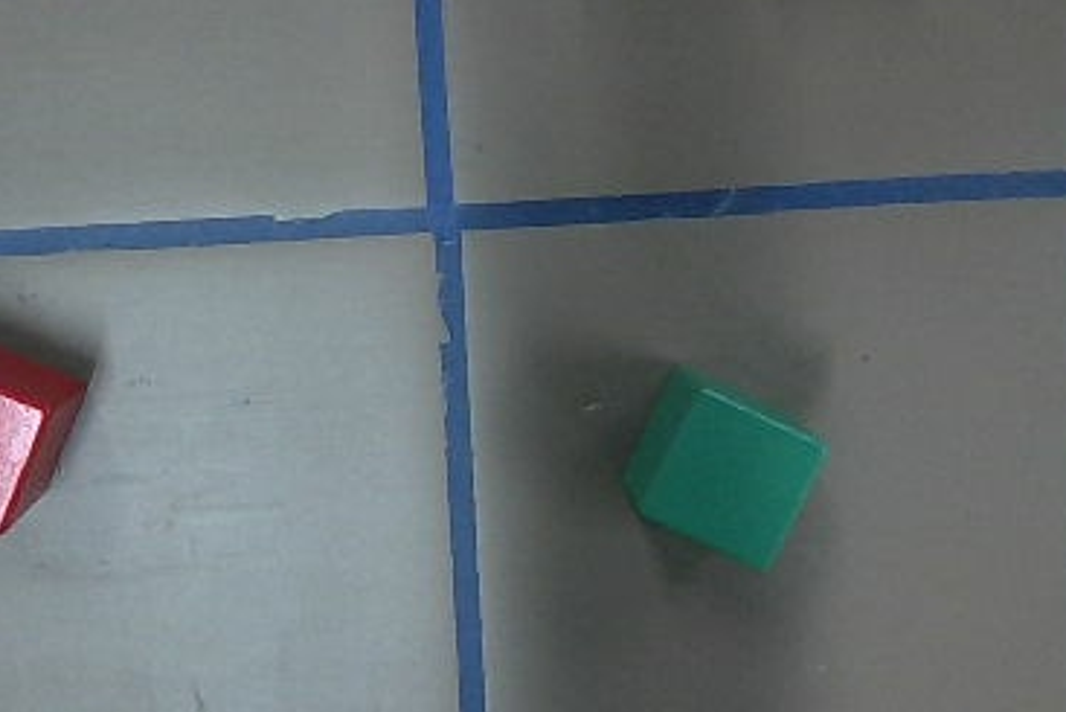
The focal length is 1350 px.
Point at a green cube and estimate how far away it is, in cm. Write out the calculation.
Location: (724, 472)
Edge pixels: (645, 433), (801, 511)
Size in the image = √((801 − 645)² + (511 − 433)²) = 174 px
Physical size ≈ 5.9 cm
Depth = focal length × physical size ÷ size in the image = 1350 × 5.9 ÷ 174 = 45.8 cm
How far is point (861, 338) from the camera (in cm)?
50.3
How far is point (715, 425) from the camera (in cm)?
45.4
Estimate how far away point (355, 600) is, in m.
0.52
